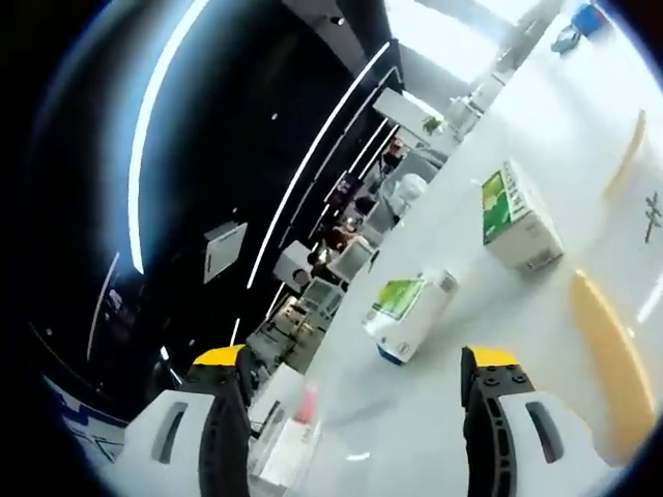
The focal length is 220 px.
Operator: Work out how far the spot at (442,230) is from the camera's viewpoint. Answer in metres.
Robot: ~0.422 metres
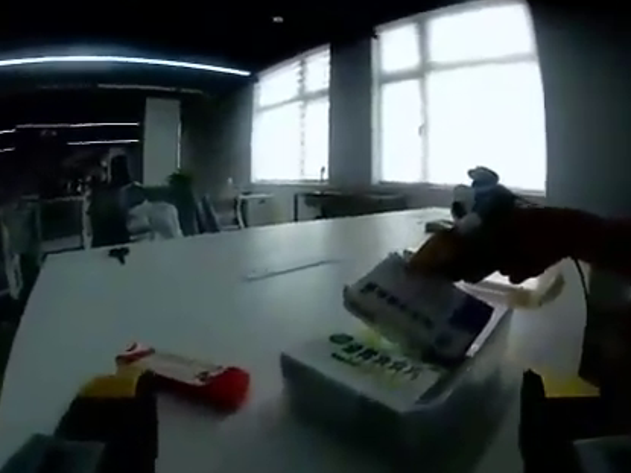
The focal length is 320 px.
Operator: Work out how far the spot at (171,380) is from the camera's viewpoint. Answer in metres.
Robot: ~0.260 metres
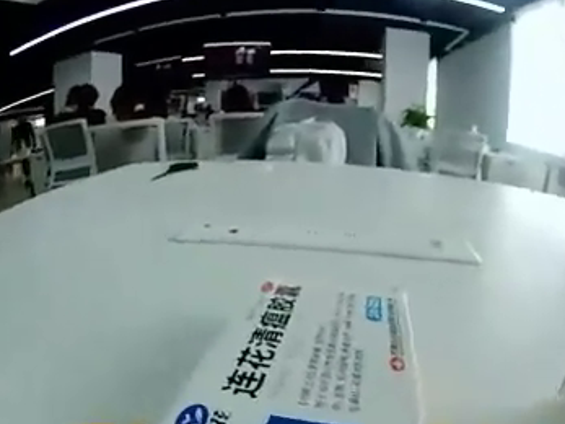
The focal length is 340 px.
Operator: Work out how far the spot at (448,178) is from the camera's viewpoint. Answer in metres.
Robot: ~0.790 metres
